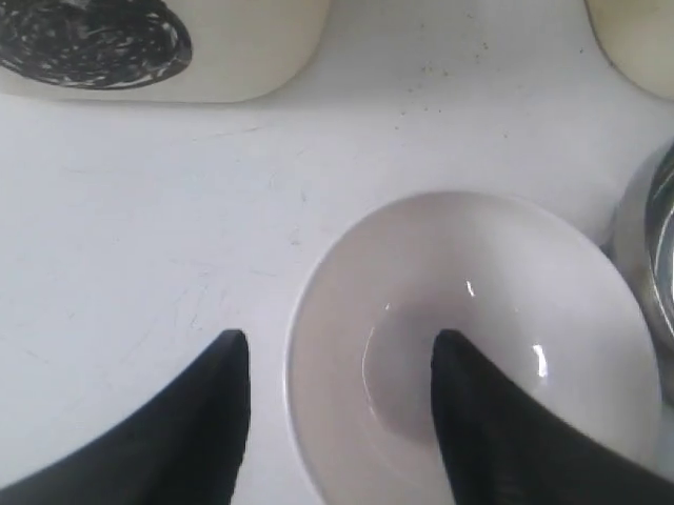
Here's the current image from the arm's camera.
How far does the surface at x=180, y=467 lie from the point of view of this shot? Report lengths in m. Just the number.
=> 0.072
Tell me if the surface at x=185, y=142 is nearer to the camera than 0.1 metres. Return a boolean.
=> False
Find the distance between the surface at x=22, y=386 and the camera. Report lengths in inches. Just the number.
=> 7.0
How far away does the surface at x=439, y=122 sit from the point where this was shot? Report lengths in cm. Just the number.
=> 23.2
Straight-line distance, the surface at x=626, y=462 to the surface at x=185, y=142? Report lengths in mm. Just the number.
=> 187
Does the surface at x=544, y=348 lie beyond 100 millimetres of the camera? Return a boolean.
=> True
